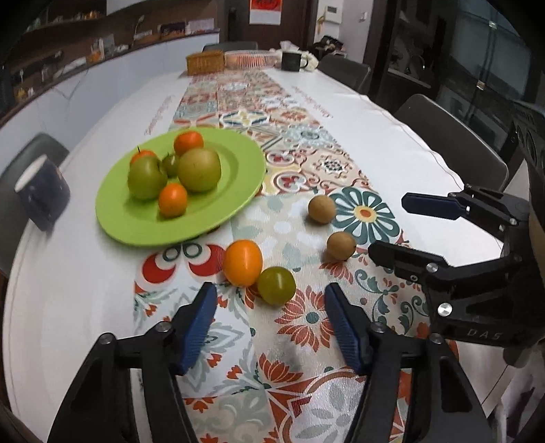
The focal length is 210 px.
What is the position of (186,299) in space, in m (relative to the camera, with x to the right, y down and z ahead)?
(-0.071, 0.063, 0.155)

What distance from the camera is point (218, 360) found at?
0.413 ft

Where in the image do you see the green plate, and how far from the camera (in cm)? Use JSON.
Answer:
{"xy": [238, 177], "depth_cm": 23.1}

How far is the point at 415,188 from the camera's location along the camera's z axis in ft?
0.903

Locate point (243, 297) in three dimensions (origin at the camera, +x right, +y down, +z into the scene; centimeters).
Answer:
(-2.3, 6.1, 16.0)

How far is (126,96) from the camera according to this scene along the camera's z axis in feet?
1.958

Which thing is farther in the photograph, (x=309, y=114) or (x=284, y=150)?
(x=309, y=114)

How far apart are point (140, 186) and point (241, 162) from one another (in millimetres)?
123

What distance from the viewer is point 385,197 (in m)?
0.251

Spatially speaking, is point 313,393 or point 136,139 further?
point 136,139

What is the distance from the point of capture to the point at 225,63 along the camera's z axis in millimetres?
770

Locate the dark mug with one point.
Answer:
(43, 191)

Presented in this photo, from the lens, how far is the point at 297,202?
230 millimetres

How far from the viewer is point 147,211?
20.4cm

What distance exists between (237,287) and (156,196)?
0.137 meters

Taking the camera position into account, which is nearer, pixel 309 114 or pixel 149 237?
pixel 149 237

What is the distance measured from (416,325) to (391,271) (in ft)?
0.200

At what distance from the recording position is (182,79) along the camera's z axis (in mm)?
656

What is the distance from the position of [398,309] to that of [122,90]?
2103 mm
